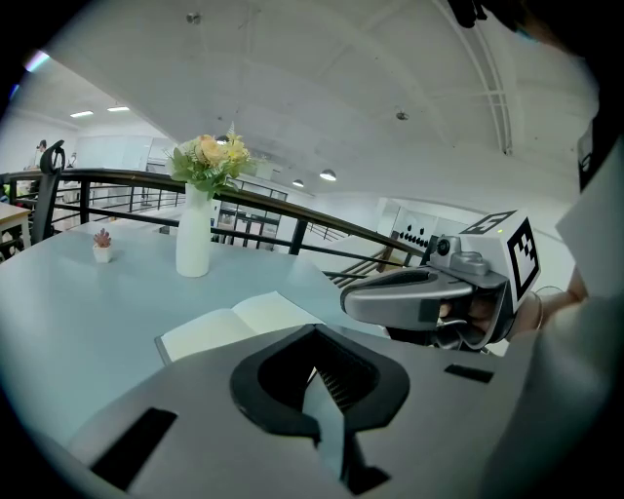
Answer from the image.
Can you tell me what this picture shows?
A fisheye view of a pale table with an open book, a white vase of yellow flowers and a small potted plant, with grey grippers in front and a railing behind.
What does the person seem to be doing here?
Someone seems to be using hand-held grippers to handle things at a table.
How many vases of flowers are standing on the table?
Just one.
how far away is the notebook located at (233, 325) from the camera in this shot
It's roughly 0.247 meters from the lens.
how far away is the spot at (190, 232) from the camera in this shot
Around 0.305 meters.
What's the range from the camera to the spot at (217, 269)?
Depth: 0.423 meters.
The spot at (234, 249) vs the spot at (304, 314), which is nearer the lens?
Looks like the spot at (304, 314).
